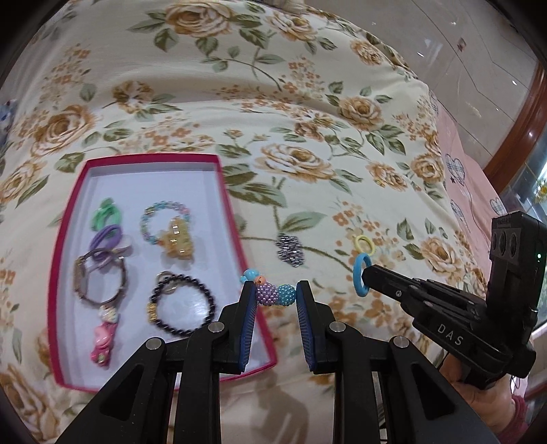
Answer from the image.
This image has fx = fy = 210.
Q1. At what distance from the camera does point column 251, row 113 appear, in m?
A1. It's roughly 0.433 m from the lens.

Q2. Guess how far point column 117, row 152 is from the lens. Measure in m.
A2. 0.277 m, roughly.

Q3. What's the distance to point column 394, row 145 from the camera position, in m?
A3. Approximately 0.618 m.

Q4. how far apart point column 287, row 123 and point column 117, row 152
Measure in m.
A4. Somewhere around 0.386 m.

